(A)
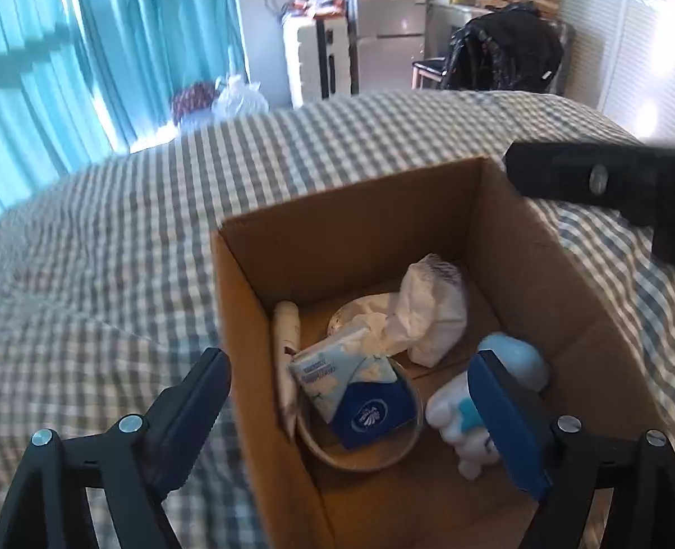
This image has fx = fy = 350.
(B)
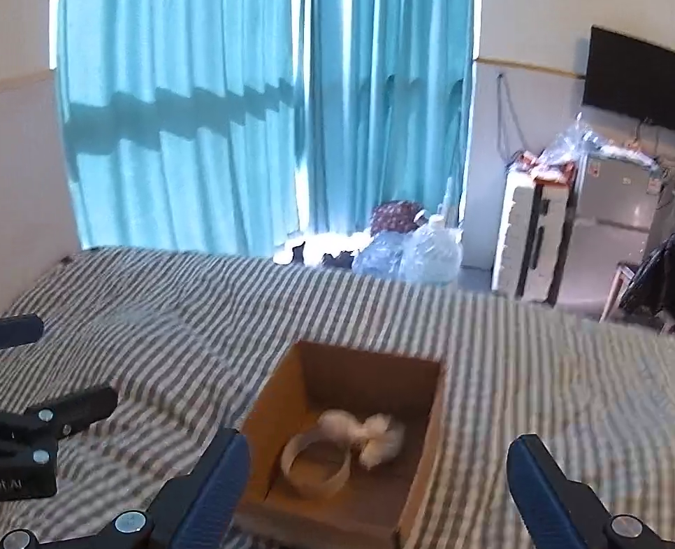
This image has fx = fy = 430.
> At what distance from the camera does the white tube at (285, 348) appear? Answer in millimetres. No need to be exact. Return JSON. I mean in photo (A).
{"answer_mm": 230}
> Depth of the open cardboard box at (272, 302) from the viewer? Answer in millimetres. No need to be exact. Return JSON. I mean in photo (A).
{"answer_mm": 271}
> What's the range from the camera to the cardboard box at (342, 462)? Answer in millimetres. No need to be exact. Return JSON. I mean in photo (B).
{"answer_mm": 484}
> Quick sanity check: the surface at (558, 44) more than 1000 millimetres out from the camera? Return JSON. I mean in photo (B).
{"answer": true}
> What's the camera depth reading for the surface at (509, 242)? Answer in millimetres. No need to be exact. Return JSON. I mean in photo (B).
{"answer_mm": 1902}
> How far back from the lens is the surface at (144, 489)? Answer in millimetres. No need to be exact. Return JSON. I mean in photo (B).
{"answer_mm": 408}
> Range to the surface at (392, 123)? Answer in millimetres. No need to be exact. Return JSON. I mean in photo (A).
{"answer_mm": 414}
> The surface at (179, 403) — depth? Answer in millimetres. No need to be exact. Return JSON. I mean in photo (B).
{"answer_mm": 542}
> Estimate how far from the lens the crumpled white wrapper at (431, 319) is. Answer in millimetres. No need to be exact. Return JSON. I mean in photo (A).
{"answer_mm": 233}
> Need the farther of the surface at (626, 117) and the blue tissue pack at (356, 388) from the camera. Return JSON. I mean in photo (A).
{"answer": "surface at (626, 117)"}
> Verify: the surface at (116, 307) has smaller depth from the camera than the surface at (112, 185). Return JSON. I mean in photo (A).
{"answer": true}
